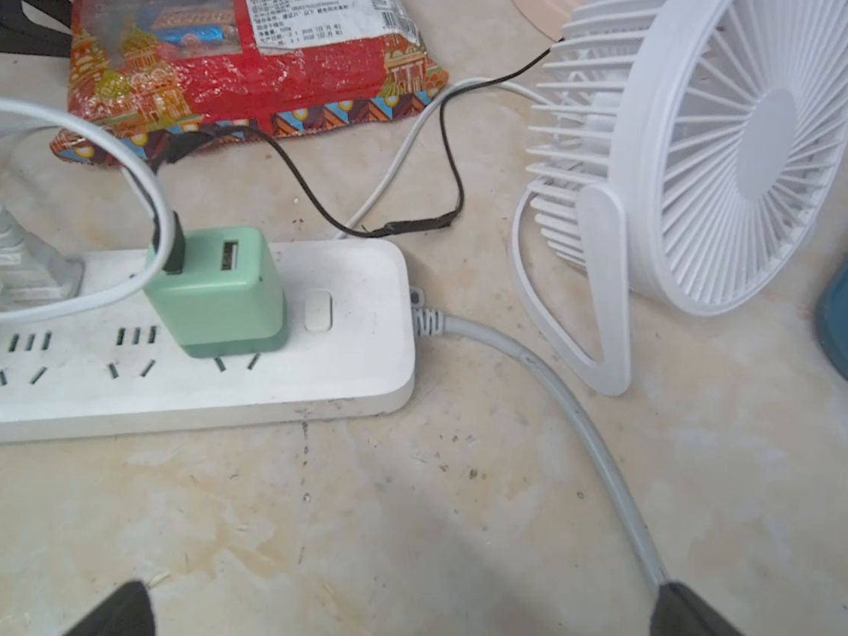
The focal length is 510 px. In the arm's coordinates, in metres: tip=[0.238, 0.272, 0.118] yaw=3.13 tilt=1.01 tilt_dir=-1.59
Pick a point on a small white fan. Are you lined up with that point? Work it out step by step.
Small white fan: pixel (732, 136)
Spot straight below the gripper: (400, 605)
Error right in the picture ≈ 0.113 m
Error up in the picture ≈ 0.133 m
Picture right, in the arm's axes = (cos(yaw), sin(yaw)) = (cos(3.13), sin(3.13)) = (-1.000, 0.012)
Picture up, in the arm's axes = (-sin(yaw), cos(yaw)) = (-0.012, -1.000)
Move = error right × picture right + error up × picture up = 0.113 × (-1.000, 0.012) + 0.133 × (-0.012, -1.000) = (-0.115, -0.132) m
New position = tip + move = (0.238, 0.272) + (-0.115, -0.132) = (0.123, 0.140) m
Distance to move = √((-0.115)² + (-0.132)²) = 0.175 m
Lined up (within 0.02 m)? 0.175 ≥ 0.02, so no
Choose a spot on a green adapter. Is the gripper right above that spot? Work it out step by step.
Green adapter: pixel (215, 298)
Spot straight below the gripper: (400, 605)
Error right in the picture ≈ -0.065 m
Error up in the picture ≈ 0.080 m
Picture right, in the arm's axes = (cos(yaw), sin(yaw)) = (cos(3.13), sin(3.13)) = (-1.000, 0.012)
Picture up, in the arm's axes = (-sin(yaw), cos(yaw)) = (-0.012, -1.000)
Move = error right × picture right + error up × picture up = -0.065 × (-1.000, 0.012) + 0.080 × (-0.012, -1.000) = (0.064, -0.081) m
New position = tip + move = (0.238, 0.272) + (0.064, -0.081) = (0.302, 0.191) m
Distance to move = √(0.064² + (-0.081)²) = 0.103 m
Lined up (within 0.02 m)? 0.103 ≥ 0.02, so no
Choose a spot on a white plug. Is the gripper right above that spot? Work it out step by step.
White plug: pixel (27, 276)
Spot straight below the gripper: (400, 605)
Error right in the picture ≈ -0.150 m
Error up in the picture ≈ 0.101 m
Picture right, in the arm's axes = (cos(yaw), sin(yaw)) = (cos(3.13), sin(3.13)) = (-1.000, 0.012)
Picture up, in the arm's axes = (-sin(yaw), cos(yaw)) = (-0.012, -1.000)
Move = error right × picture right + error up × picture up = -0.150 × (-1.000, 0.012) + 0.101 × (-0.012, -1.000) = (0.149, -0.103) m
New position = tip + move = (0.238, 0.272) + (0.149, -0.103) = (0.387, 0.169) m
Distance to move = √(0.149² + (-0.103)²) = 0.181 m
Lined up (within 0.02 m)? 0.181 ≥ 0.02, so no
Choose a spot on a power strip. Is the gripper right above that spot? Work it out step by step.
Power strip: pixel (161, 388)
Spot straight below the gripper: (400, 605)
Error right in the picture ≈ -0.093 m
Error up in the picture ≈ 0.064 m
Picture right, in the arm's axes = (cos(yaw), sin(yaw)) = (cos(3.13), sin(3.13)) = (-1.000, 0.012)
Picture up, in the arm's axes = (-sin(yaw), cos(yaw)) = (-0.012, -1.000)
Move = error right × picture right + error up × picture up = -0.093 × (-1.000, 0.012) + 0.064 × (-0.012, -1.000) = (0.092, -0.065) m
New position = tip + move = (0.238, 0.272) + (0.092, -0.065) = (0.330, 0.207) m
Distance to move = √(0.092² + (-0.065)²) = 0.113 m
Lined up (within 0.02 m)? 0.113 ≥ 0.02, so no
